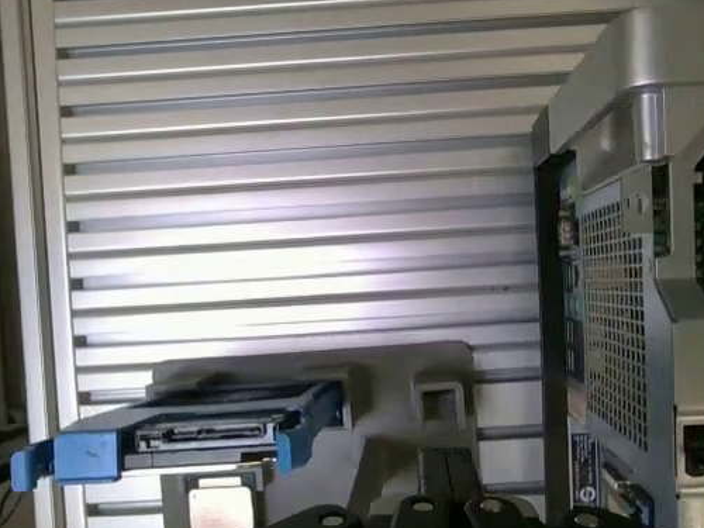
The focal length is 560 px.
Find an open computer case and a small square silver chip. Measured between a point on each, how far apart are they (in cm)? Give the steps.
Open computer case: pixel (630, 231), depth: about 22.2 cm
Small square silver chip: pixel (221, 513), depth: about 36.0 cm
Gap in the image plane: about 26.9 cm
Depth gap = 36.0 - 22.2 = 13.8 cm
Distance = sqrt(gap in the image plane^2 + depth gap^2) = sqrt(26.9^2 + 13.8^2) = 30.2 cm
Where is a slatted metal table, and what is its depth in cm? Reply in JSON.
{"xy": [307, 162], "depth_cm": 37.7}
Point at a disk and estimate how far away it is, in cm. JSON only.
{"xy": [204, 437], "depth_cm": 22.6}
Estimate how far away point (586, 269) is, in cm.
30.9
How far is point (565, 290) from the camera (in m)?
0.35
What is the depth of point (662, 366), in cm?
21.6
